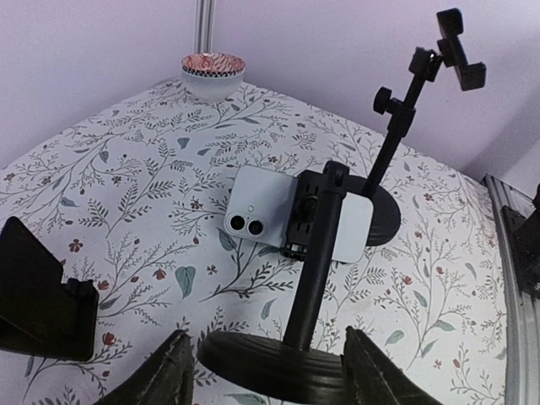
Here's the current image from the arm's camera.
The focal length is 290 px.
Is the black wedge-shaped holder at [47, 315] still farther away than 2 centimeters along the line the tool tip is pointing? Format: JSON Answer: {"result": true}
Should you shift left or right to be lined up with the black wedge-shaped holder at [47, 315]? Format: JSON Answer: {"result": "left"}
